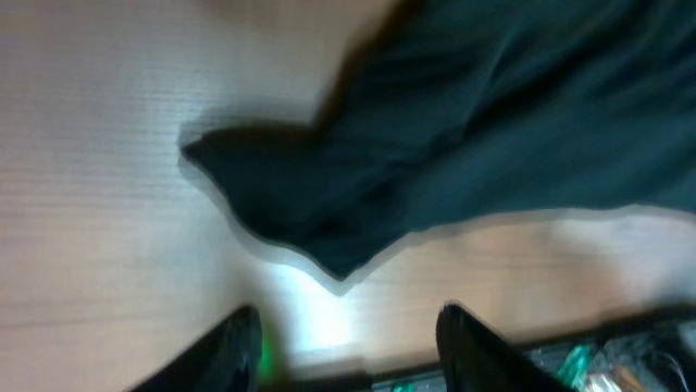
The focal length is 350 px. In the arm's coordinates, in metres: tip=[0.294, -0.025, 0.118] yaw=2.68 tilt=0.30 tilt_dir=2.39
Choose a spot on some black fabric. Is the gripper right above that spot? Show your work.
Black fabric: pixel (518, 109)
Spot straight below the gripper: (284, 140)
Error right in the image: about 0.153 m
Error up in the image: about 0.008 m
Image right, in the arm's axes = (cos(yaw), sin(yaw)) = (cos(2.68), sin(2.68)) = (-0.895, 0.445)
Image up, in the arm's axes = (-sin(yaw), cos(yaw)) = (-0.445, -0.895)
Move = error right * image right + error up * image up = 0.153 * (-0.895, 0.445) + 0.008 * (-0.445, -0.895) = (-0.140, 0.061) m
Target = tip + move = (0.294, -0.025) + (-0.140, 0.061) = (0.154, 0.036) m
Length of the move = sqrt((-0.140)^2 + 0.061^2) = 0.153 m
Lined up (within 0.02 m)? 0.153 >= 0.02, so no
